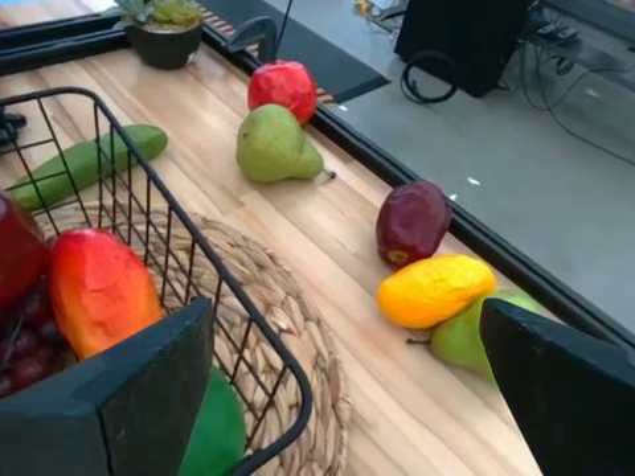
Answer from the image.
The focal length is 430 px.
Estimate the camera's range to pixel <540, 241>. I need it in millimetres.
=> 1708
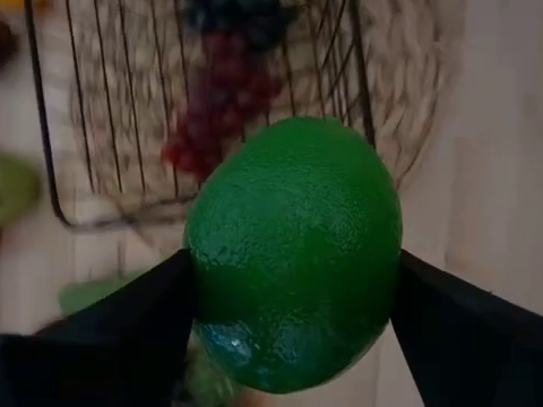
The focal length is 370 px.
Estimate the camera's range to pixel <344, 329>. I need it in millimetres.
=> 87
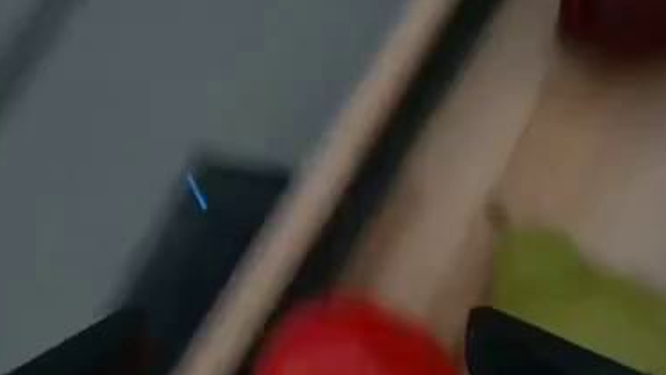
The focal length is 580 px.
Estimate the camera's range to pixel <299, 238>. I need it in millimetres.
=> 277
